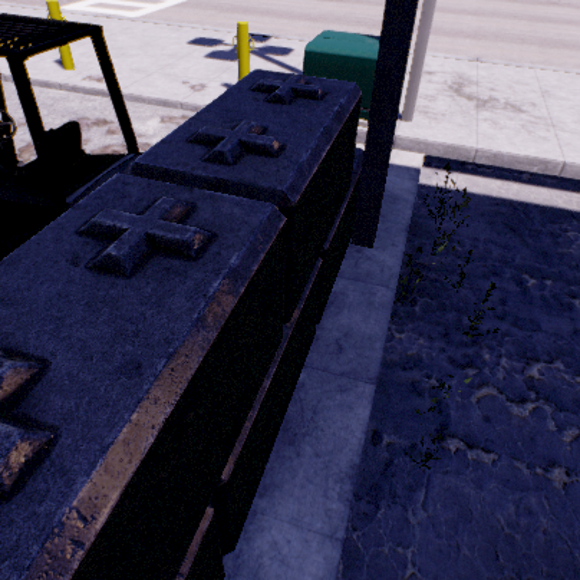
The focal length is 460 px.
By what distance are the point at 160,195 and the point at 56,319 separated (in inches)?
33.7

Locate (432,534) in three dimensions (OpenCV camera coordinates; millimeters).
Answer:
(1100, 1869, 3612)

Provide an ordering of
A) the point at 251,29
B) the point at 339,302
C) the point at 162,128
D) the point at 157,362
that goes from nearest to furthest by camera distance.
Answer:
1. the point at 157,362
2. the point at 339,302
3. the point at 162,128
4. the point at 251,29

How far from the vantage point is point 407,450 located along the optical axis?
4.08m

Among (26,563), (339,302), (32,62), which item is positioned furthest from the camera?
(32,62)

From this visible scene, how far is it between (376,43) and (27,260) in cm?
699

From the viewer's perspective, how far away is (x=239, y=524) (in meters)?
2.82

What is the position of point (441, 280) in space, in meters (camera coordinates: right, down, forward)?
(1.84, -0.13, 5.56)

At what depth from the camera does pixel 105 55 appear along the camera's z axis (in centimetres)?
356

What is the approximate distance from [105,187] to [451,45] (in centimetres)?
1335

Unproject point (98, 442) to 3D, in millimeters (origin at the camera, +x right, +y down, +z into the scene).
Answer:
(-515, 408, 1266)

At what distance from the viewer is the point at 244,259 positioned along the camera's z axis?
1915mm

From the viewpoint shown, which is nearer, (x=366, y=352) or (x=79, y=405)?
(x=79, y=405)

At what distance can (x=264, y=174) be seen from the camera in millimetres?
2420

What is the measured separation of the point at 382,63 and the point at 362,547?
397 centimetres

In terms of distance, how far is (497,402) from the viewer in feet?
14.5

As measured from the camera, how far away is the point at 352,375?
392 centimetres

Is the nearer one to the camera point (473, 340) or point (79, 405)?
point (79, 405)

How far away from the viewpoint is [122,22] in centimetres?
1218

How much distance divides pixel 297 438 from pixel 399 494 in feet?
3.49

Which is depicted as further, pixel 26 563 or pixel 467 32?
pixel 467 32

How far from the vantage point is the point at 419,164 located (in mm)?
6914

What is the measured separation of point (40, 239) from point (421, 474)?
342 cm
